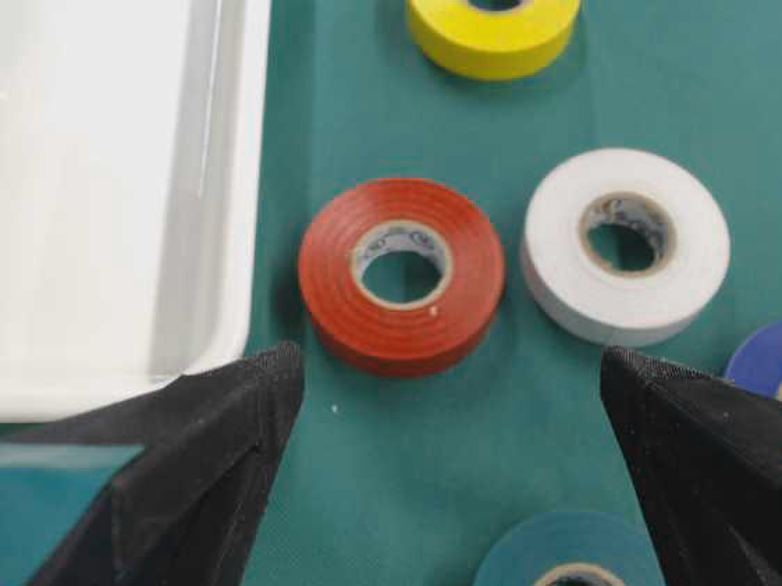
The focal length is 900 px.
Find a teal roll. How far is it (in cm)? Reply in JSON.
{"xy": [508, 571], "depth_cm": 28.9}
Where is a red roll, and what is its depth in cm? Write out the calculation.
Location: (336, 298)
Edges: (299, 278), (504, 278)
Size in pixels = 504 - 299 = 205 px
Real size ≈ 7.4 cm
Distance = focal length × real size / size in pixels = 900 × 7.4 / 205 = 32.5 cm
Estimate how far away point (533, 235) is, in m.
0.333
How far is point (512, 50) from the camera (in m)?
0.368
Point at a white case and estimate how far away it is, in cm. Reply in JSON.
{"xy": [113, 209], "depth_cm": 34.4}
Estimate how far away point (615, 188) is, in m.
0.344
